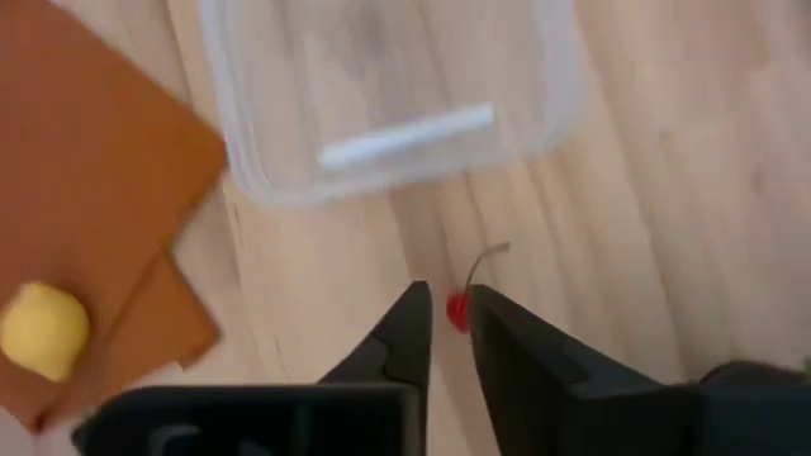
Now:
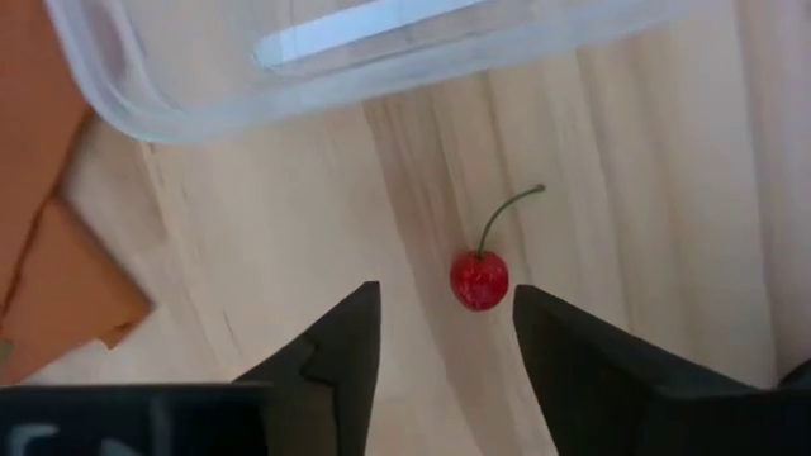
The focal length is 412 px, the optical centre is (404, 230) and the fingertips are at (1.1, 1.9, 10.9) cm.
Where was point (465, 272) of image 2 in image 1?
[457, 305]
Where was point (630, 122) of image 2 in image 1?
[566, 207]
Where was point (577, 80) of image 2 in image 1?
[528, 181]
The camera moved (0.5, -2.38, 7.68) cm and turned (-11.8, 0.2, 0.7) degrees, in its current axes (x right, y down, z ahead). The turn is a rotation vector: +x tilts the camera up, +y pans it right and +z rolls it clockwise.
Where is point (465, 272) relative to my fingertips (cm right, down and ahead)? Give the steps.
In image 1: (457, 305)
Lens distortion: small
Corrected for the turn = (457, 305) rotated by (11.8, -0.2, -0.7) degrees = (455, 219)
Disparity in y = 219 - 272 = -53 px
Pixels from centre = 219 - 230 = -11 px
Depth = (focal length × move down - pixels from centre × move ahead) / disparity = (412 × (-2.38) - (-11) × 7.68) / (-53) = (-980.56 - (-84.48)) / (-53) = -896.08 / (-53) = 16.9 cm
Right of the camera = (x - centre x) × depth / focal length = (465 - 404) × 16.9 / 412 = 2.5 cm
Down from the camera = (y - centre y) × depth / focal length = (272 - 230) × 16.9 / 412 = 1.7 cm
From the fingertips = (right, down, depth) - fingertips = (2.5, 1.7, 16.9) - (1.1, 1.9, 10.9) = (1.4, -0.2, 6.0) cm
Would closing now pinch that exact spot? no
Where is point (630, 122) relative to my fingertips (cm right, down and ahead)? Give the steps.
In image 1: (566, 207)
Lens distortion: small
Corrected for the turn = (566, 207) rotated by (11.8, -0.2, -0.7) degrees = (569, 118)
Disparity in x = 569 - 630 = -61 px
Pixels from centre = 569 - 404 = 165 px
Depth = (focal length × move right - pixels from centre × move ahead) / disparity = (412 × 0.5 - 165 × 7.68) / (-61) = (206 - 1267.2) / (-61) = -1061.2 / (-61) = 17.4 cm
Right of the camera = (x - centre x) × depth / focal length = (630 - 404) × 17.4 / 412 = 9.5 cm
Down from the camera = (y - centre y) × depth / focal length = (122 - 230) × 17.4 / 412 = -4.6 cm
From the fingertips = (right, down, depth) - fingertips = (9.5, -4.6, 17.4) - (1.1, 1.9, 10.9) = (8.4, -6.5, 6.5) cm
Would closing now pinch that exact spot? no
